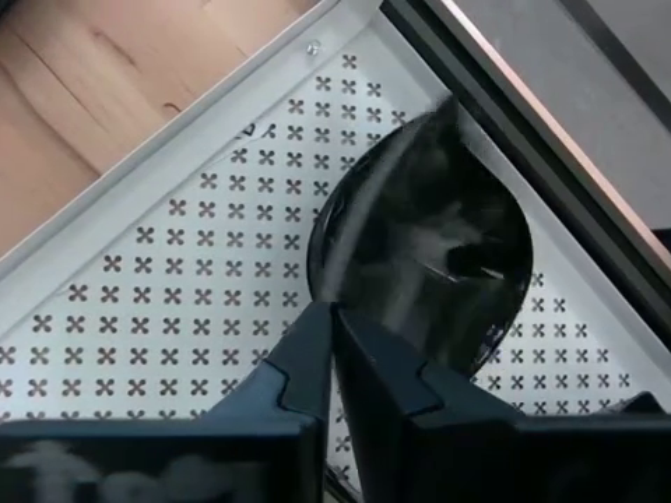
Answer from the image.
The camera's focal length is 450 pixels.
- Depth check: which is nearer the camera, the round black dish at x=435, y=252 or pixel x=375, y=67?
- The round black dish at x=435, y=252.
